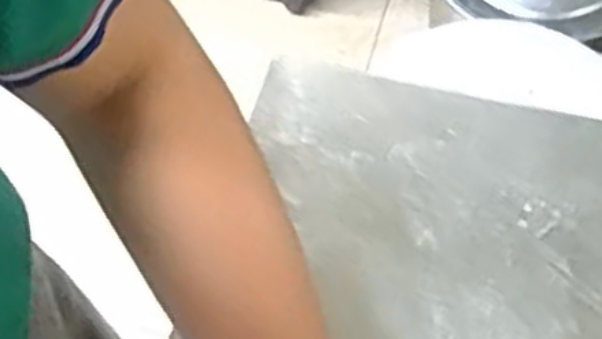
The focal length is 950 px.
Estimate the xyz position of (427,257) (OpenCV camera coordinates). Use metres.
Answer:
(0.077, 0.053, 0.576)

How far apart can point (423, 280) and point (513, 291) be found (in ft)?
0.177

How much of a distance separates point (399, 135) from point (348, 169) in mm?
42

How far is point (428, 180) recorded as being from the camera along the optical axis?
0.601m

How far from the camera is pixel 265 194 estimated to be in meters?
0.398

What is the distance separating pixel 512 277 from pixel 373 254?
84 mm

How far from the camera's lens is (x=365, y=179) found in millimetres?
604

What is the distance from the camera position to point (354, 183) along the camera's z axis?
603 mm

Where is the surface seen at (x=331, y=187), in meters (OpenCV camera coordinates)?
(0.020, 0.011, 0.603)

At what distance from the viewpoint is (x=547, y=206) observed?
582 millimetres

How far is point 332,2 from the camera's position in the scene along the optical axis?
68.61 inches

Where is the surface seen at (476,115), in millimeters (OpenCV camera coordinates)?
(115, -35, 617)

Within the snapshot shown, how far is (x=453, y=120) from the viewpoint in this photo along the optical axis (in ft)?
2.028

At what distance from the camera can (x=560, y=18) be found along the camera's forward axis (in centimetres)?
120.3

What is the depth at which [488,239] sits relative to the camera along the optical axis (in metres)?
0.578

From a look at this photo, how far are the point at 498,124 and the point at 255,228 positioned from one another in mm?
276
